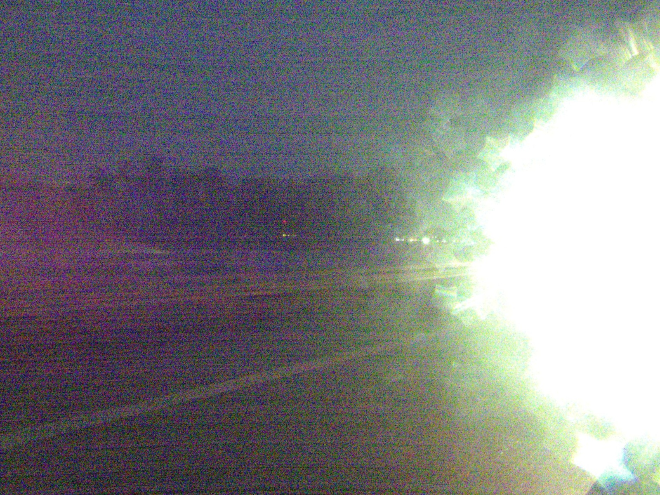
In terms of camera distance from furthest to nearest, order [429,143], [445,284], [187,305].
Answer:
[445,284] → [187,305] → [429,143]

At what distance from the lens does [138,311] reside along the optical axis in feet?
24.7

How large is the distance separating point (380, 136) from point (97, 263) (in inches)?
2310

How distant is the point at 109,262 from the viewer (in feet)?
180

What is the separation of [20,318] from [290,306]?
5.28 m

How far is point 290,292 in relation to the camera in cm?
1047

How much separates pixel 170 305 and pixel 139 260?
2256 inches

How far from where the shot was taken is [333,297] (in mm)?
10930

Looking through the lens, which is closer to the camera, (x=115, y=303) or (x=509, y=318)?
(x=115, y=303)

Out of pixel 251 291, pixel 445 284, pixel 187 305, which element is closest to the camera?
pixel 187 305

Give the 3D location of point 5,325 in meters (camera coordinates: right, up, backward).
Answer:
(-5.04, -1.17, -6.13)

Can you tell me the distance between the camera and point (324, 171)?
2.55 metres

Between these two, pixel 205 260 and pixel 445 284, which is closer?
pixel 445 284

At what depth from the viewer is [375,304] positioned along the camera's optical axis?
1179cm

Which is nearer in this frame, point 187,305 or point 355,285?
point 187,305

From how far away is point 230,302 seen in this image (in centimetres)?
880

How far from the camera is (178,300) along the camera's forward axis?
8314 millimetres

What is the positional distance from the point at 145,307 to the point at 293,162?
22.1ft

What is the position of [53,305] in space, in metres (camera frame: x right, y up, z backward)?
(-4.67, -0.94, -6.70)

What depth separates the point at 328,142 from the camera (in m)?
2.38

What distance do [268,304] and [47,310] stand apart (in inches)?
170

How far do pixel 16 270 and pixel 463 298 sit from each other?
4516cm

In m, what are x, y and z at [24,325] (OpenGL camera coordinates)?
(-5.02, -1.23, -6.51)
